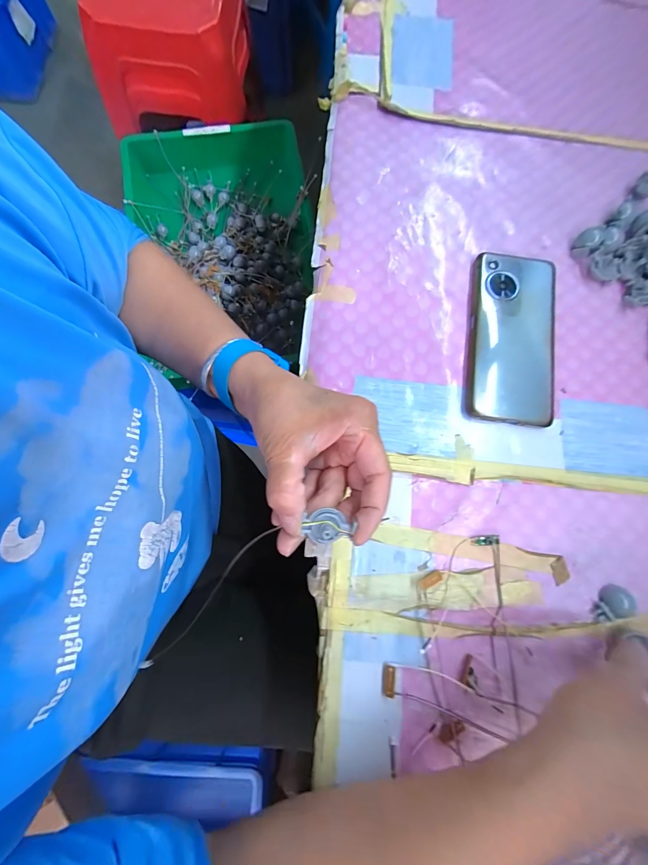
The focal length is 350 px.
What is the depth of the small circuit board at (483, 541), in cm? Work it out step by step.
Opposite edges: (471, 541), (499, 540)
Actual size across the view ≈ 2.4 cm
Apparent size = √((499 − 471)² + (541 − 540)²) = 28 px
Depth = focal length × actual size ÷ apparent size = 350 × 2.4 ÷ 28 = 30.0 cm
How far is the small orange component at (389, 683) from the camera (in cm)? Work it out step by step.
Opposite edges: (389, 664), (388, 698)
Actual size across the view ≈ 2.7 cm
Apparent size = √((389 − 388)² + (698 − 664)²) = 34 px
Depth = focal length × actual size ÷ apparent size = 350 × 2.7 ÷ 34 = 27.8 cm
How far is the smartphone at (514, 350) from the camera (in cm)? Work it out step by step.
Opposite edges: (515, 256), (508, 423)
Actual size across the view ≈ 15.7 cm
Apparent size = √((515 − 508)² + (423 − 256)²) = 167 px
Depth = focal length × actual size ÷ apparent size = 350 × 15.7 ÷ 167 = 32.9 cm
